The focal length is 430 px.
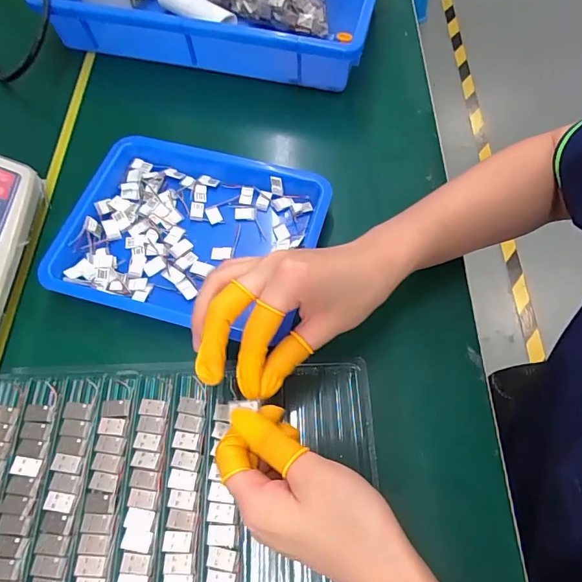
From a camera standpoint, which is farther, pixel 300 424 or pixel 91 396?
pixel 300 424

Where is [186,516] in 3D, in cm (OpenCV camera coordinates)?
(-7.1, 15.3, 29.0)

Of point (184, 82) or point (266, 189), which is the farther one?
point (184, 82)

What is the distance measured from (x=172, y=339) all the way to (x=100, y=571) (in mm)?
163

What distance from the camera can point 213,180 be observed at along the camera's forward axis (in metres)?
0.419

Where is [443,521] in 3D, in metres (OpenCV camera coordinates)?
(0.106, 0.161, 0.295)

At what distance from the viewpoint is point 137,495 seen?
296 mm

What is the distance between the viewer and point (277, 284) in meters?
0.248

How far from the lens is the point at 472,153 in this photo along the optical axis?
1.433 m

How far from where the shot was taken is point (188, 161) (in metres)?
0.419

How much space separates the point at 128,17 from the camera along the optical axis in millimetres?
446

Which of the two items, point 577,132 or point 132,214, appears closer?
point 577,132

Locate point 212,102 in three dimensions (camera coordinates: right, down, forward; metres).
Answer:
(-0.093, -0.223, 0.510)

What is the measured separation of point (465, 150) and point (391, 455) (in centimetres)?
135.9

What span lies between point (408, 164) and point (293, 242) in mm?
150

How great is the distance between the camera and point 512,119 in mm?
1847

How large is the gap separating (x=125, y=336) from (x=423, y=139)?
0.348m

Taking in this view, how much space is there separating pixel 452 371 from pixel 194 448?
21.1 centimetres

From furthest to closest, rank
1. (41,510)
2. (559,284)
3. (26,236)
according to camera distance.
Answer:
(559,284) > (26,236) > (41,510)

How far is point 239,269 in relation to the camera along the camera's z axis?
0.274 m

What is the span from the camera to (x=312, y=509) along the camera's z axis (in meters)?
0.214

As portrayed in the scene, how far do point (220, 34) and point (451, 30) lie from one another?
5.587 ft

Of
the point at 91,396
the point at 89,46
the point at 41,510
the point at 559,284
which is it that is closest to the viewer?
the point at 41,510
